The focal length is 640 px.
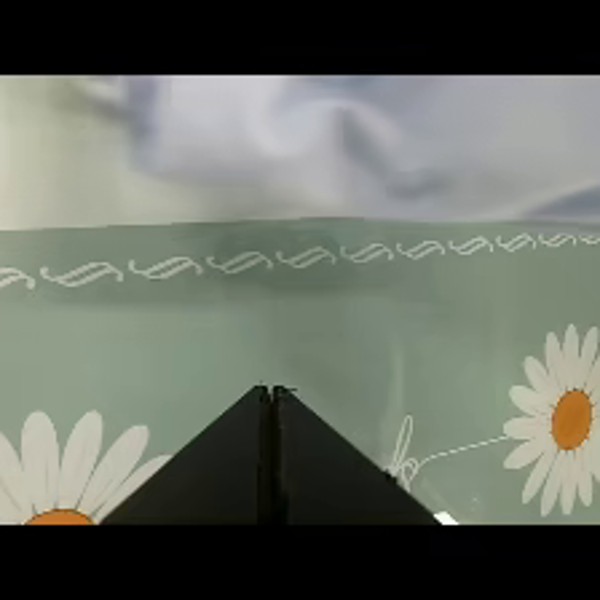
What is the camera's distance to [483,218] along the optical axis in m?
0.360

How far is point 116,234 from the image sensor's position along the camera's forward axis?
266 millimetres

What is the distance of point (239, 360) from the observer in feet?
0.973

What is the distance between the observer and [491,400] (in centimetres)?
37.2

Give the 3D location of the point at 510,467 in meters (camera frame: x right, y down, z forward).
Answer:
(0.137, 0.094, 0.383)

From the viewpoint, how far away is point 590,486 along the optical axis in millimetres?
419

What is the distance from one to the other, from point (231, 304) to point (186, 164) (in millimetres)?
65

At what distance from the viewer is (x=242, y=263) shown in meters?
0.294

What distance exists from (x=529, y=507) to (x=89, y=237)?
30.4 centimetres

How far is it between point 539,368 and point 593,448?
0.254 feet

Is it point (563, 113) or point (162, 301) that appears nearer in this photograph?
point (162, 301)

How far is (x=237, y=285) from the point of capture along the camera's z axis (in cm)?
29.4

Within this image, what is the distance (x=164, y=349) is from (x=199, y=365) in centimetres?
1.8

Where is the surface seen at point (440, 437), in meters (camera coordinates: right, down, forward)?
(0.089, 0.071, 0.356)

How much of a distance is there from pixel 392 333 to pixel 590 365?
0.159 metres

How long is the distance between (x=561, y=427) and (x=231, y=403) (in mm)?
226

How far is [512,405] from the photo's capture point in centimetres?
38.0

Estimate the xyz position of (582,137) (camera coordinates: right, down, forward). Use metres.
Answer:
(0.184, -0.105, 0.392)

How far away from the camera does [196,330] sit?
28.6 cm

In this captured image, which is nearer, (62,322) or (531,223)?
(62,322)
